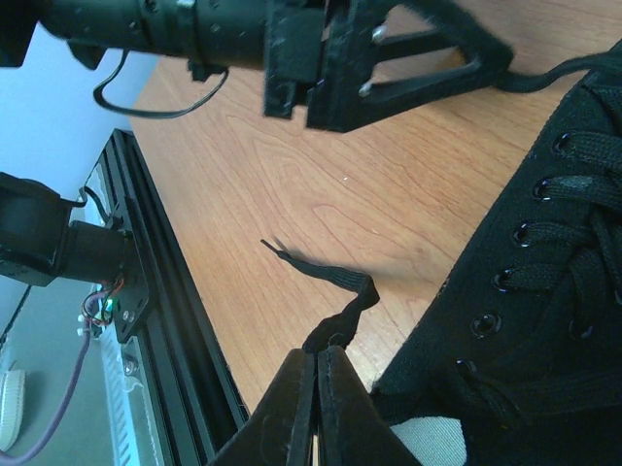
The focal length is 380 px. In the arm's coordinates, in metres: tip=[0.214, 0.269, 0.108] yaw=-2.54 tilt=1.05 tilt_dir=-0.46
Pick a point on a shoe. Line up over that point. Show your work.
Shoe: at (506, 374)
Where the gripper would land: (383, 373)
Gap right in the picture ≈ 0.033 m
Gap up in the picture ≈ -0.001 m
Picture right, in the arm's axes = (cos(yaw), sin(yaw)) = (cos(-2.54), sin(-2.54)) = (-0.824, -0.566)
Picture up, in the arm's axes = (-sin(yaw), cos(yaw)) = (0.566, -0.824)
Move = gap right × picture right + gap up × picture up = 0.033 × (-0.824, -0.566) + (-0.001) × (0.566, -0.824) = (-0.028, -0.018) m
Target = tip + move = (0.214, 0.269) + (-0.028, -0.018) = (0.186, 0.251) m
Distance to move = √((-0.028)² + (-0.018)²) = 0.033 m
Already lined up (within 0.02 m)? 0.033 ≥ 0.02, so no
